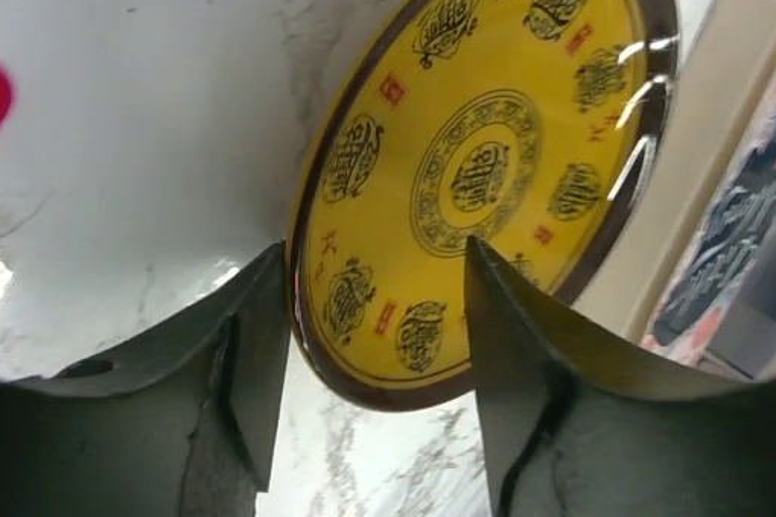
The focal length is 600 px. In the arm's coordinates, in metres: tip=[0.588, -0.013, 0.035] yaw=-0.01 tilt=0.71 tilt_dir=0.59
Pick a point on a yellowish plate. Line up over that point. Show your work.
Yellowish plate: pixel (499, 116)
Spot straight below the gripper: (354, 233)
Offset right in the picture ≈ 0.052 m
Offset up in the picture ≈ 0.020 m
Picture right, in the arm's axes = (cos(yaw), sin(yaw)) = (cos(-0.01), sin(-0.01)) = (1.000, -0.010)
Picture up, in the arm's axes = (-sin(yaw), cos(yaw)) = (0.010, 1.000)
Move = offset right × picture right + offset up × picture up = 0.052 × (1.000, -0.010) + 0.020 × (0.010, 1.000) = (0.052, 0.019) m
Goal = tip + move = (0.588, -0.013) + (0.052, 0.019) = (0.640, 0.006) m
Distance to move = √(0.052² + 0.019²) = 0.055 m
Lined up already (within 0.02 m)? 0.055 ≥ 0.02, so no
